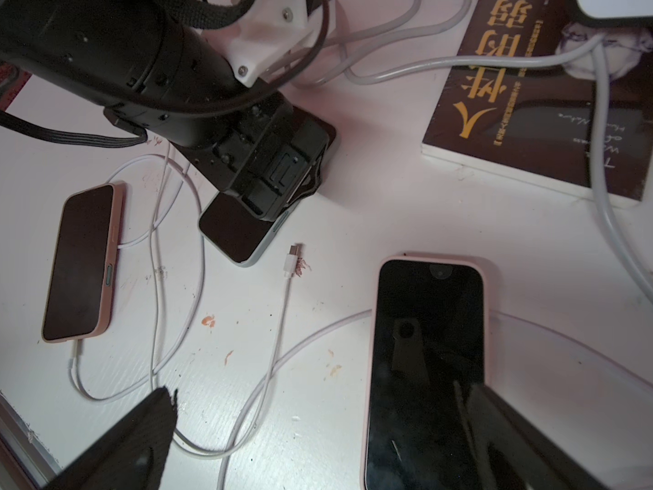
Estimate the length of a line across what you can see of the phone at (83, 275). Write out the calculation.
Actual size ≈ 14.8 cm
Edge pixels: (73, 339), (98, 186)
Size in the image = √((98 − 73)² + (339 − 186)²) = 155 px
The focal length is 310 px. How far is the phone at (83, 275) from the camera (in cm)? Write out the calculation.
Distance = focal length × actual size ÷ size in the image = 310 × 14.8 ÷ 155 = 29.6 cm
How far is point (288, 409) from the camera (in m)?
0.229
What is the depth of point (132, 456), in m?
0.075
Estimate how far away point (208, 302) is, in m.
0.274
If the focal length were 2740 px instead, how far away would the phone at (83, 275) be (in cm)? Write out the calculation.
Distance = focal length × actual size ÷ size in the image = 2740 × 14.8 ÷ 155 = 261.6 cm
